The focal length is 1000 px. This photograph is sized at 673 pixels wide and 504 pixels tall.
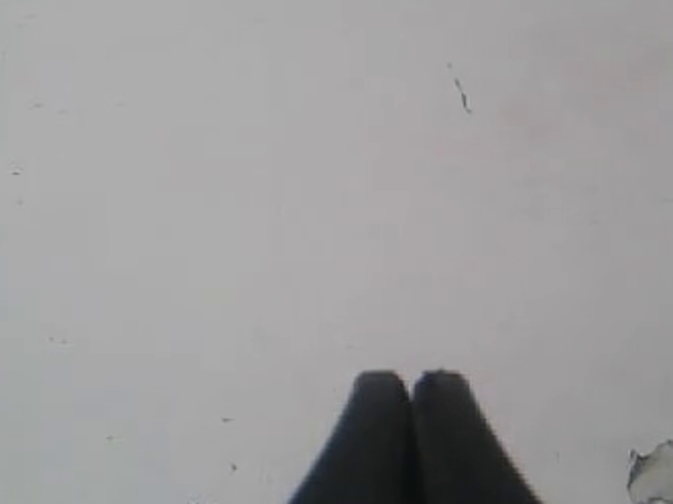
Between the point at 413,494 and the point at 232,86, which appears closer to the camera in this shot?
the point at 413,494

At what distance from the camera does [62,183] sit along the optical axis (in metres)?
0.448

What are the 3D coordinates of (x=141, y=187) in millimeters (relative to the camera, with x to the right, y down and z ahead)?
(-84, -28, 437)

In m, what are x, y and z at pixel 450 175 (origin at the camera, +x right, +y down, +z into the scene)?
(0.047, -0.032, 0.412)

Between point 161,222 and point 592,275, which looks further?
point 161,222

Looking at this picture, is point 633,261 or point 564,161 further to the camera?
point 564,161

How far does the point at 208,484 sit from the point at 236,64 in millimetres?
246

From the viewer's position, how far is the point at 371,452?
96 millimetres

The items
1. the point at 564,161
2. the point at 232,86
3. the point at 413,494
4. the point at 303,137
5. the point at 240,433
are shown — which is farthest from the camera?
the point at 232,86

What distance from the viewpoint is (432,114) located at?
1.461ft

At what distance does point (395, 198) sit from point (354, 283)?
5.0cm

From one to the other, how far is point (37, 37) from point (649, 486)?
405mm

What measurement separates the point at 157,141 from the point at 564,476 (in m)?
0.249

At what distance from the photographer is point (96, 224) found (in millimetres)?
424

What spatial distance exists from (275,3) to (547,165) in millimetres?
208

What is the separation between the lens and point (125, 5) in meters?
0.566

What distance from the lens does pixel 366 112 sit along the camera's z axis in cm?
45.4

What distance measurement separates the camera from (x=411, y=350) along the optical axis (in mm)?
347

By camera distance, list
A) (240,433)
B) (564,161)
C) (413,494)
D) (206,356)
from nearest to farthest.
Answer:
(413,494)
(240,433)
(206,356)
(564,161)

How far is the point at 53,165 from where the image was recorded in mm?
459

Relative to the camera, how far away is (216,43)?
1.704 feet

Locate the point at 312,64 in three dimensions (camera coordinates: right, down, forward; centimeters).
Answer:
(-1.2, -9.3, 49.1)

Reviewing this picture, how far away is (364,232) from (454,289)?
0.160 feet
